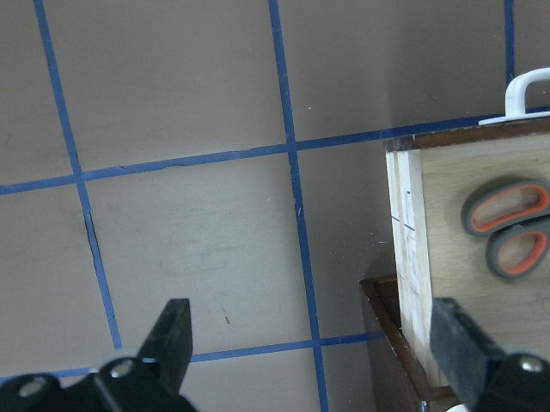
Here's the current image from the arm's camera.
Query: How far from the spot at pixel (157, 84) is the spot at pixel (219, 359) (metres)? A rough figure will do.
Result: My estimate is 0.32 m.
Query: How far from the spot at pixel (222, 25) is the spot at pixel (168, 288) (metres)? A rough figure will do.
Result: My estimate is 0.30 m.
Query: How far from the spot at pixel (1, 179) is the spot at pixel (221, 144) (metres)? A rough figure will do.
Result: My estimate is 0.25 m.
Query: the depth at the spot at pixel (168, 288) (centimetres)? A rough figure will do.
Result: 46 cm from the camera.
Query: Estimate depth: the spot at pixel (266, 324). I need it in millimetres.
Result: Maybe 473 mm.
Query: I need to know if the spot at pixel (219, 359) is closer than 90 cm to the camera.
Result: Yes.
